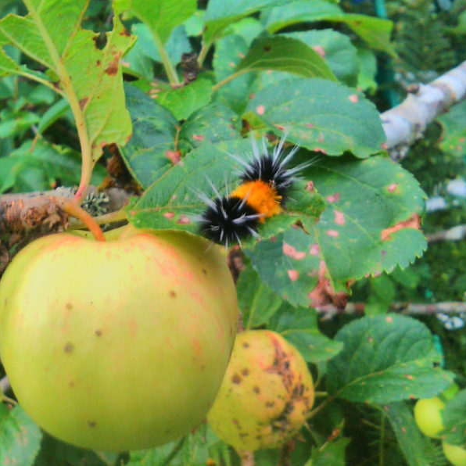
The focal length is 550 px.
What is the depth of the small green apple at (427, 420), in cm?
37.3
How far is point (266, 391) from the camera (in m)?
0.241
